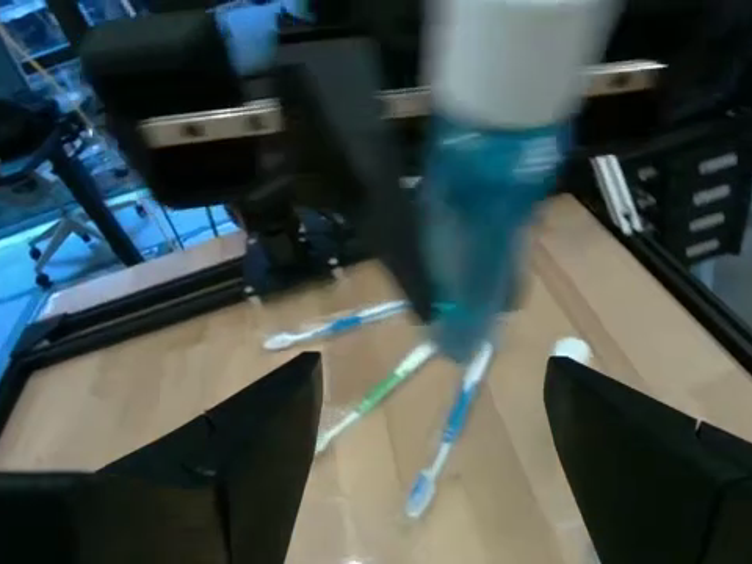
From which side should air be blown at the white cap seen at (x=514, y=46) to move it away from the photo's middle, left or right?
left
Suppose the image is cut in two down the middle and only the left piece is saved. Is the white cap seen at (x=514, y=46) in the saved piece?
no
